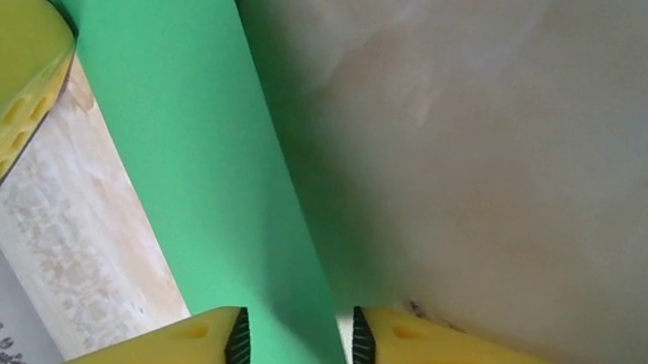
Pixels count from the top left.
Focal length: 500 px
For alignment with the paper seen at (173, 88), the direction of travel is left.
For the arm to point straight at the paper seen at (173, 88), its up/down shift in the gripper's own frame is 1.3 inches up.
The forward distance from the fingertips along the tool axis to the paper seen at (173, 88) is 1.6 inches.
